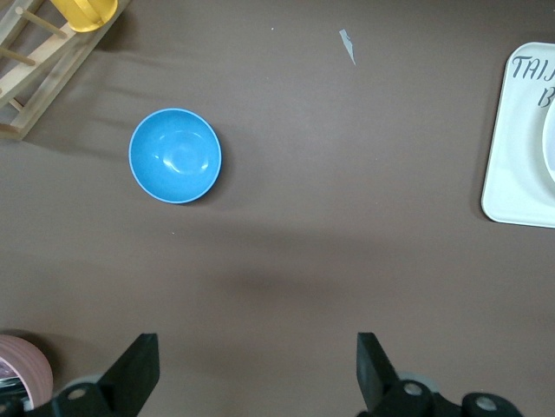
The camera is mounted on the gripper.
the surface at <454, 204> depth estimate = 520 millimeters
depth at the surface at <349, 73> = 502 millimeters
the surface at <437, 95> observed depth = 501 millimeters
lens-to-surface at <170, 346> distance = 569 millimeters
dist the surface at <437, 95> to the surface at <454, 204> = 167 millimeters
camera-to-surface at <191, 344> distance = 567 millimeters
